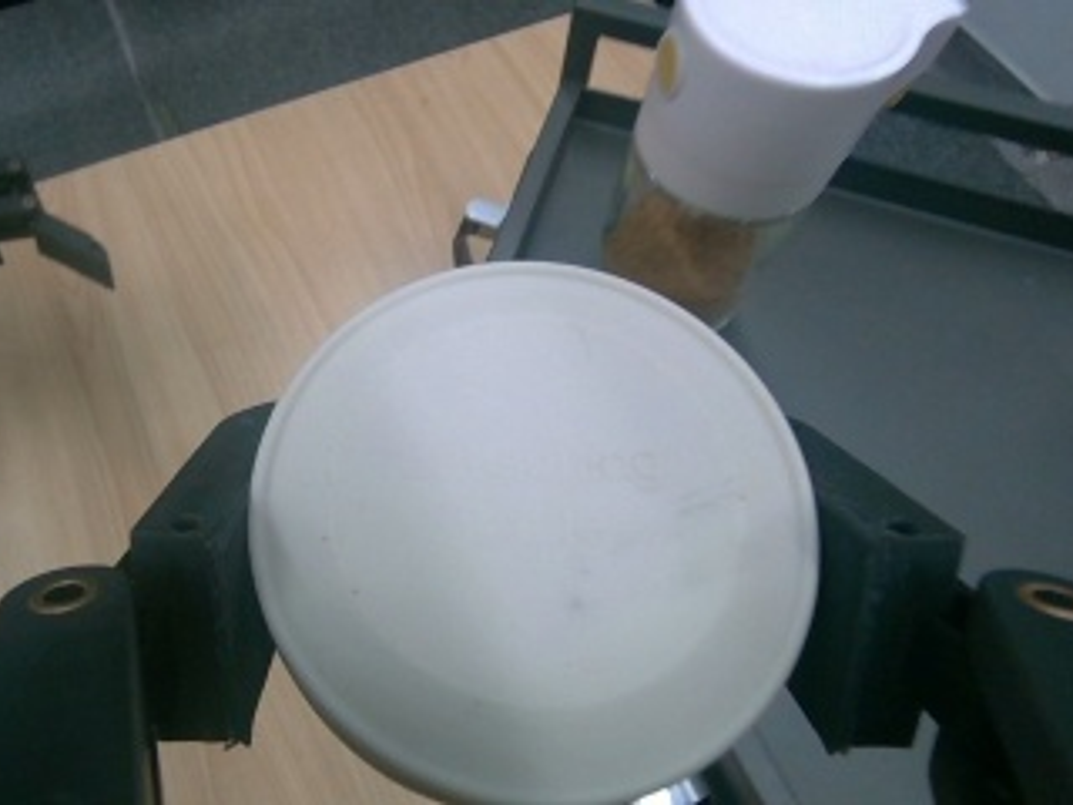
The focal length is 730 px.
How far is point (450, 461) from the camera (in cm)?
8.5
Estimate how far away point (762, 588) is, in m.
0.08
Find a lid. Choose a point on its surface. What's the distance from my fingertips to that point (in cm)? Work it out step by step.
Where the fingertips would meet: pixel (499, 445), depth ≈ 11.2 cm
Lid: pixel (534, 531), depth ≈ 8.1 cm
Ahead = object depth − fingertip depth = 8.1 − 11.2 = -3.1 cm
Right of the fingertips ≈ 0.2 cm
Down from the fingertips ≈ 0.8 cm
Total distance = √(ahead² + right² + down²) = √((-3.1)² + 0.2² + 0.8²) = 3.2 cm
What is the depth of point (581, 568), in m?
0.08
